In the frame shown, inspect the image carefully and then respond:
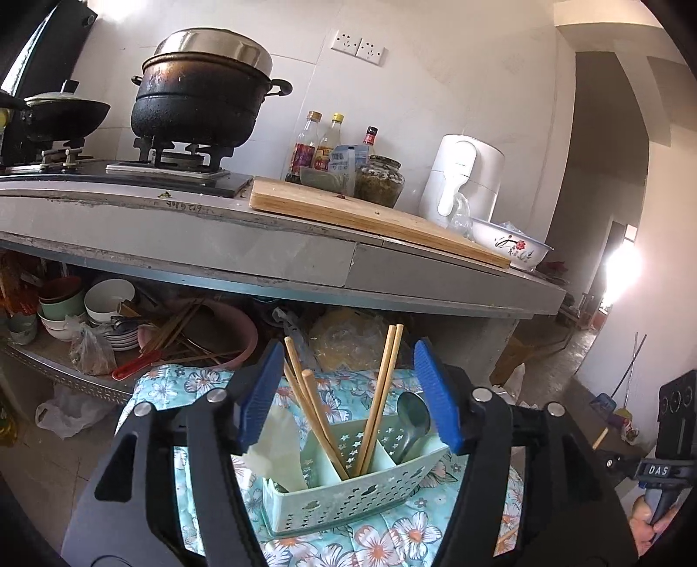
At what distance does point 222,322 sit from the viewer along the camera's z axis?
59.9 centimetres

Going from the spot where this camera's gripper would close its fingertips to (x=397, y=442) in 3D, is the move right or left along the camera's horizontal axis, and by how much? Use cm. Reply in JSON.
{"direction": "right", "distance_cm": 5.5}

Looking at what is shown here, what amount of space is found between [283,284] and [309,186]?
1.222 feet

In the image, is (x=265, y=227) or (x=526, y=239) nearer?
(x=265, y=227)

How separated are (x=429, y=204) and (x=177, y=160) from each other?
67.3cm

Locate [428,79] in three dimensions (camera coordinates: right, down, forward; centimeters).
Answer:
(28.3, -71.9, 74.7)

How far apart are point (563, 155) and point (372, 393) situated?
165.3cm

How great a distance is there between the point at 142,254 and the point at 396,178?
1.916 ft

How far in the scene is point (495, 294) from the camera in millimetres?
418

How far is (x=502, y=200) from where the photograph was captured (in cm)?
104.9

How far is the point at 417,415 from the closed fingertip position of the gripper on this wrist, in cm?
15.6

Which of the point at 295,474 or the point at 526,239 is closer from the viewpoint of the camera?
the point at 295,474

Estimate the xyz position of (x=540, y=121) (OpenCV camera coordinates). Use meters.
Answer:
(0.991, -0.810, 0.947)

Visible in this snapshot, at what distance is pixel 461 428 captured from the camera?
6.7cm

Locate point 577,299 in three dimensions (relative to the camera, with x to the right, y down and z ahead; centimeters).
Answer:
(364.3, 36.0, 311.8)

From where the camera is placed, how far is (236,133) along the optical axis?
1.372 ft

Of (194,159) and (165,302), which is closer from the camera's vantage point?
(194,159)

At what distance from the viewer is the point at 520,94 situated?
860 mm

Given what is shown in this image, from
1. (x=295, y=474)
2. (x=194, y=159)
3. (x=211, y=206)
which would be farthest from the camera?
(x=194, y=159)

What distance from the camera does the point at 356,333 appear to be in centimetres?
57.6

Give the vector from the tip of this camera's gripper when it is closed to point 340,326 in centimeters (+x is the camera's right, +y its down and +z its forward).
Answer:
(-2.1, 7.3, 45.2)

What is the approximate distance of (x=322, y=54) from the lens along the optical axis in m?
0.630

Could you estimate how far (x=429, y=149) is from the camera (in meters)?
0.861

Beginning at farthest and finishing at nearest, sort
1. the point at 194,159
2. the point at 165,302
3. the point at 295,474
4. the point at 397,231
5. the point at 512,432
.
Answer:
1. the point at 165,302
2. the point at 194,159
3. the point at 397,231
4. the point at 295,474
5. the point at 512,432

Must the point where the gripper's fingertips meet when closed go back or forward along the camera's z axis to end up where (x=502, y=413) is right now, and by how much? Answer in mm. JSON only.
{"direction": "back", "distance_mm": 64}

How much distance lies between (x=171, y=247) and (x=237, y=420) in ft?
0.794

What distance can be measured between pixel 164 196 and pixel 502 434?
319 mm
